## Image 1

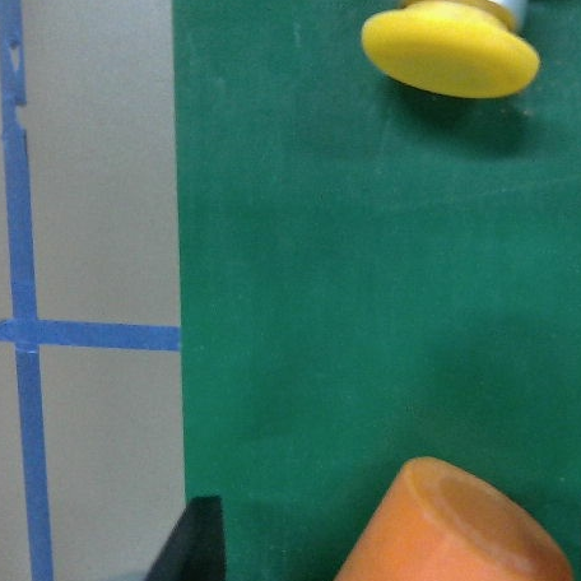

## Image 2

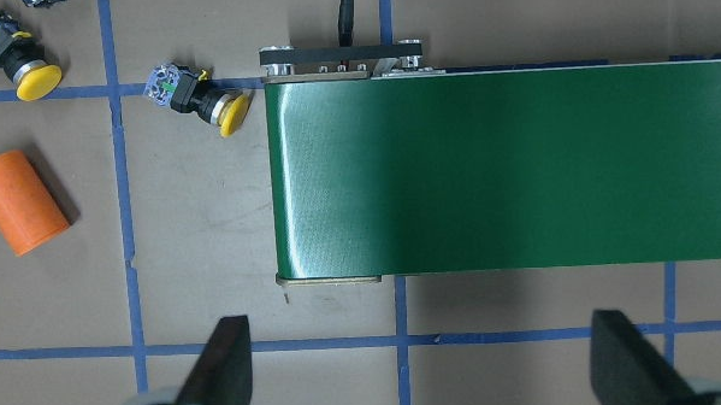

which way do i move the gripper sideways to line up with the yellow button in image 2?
left
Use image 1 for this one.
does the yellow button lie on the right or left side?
right
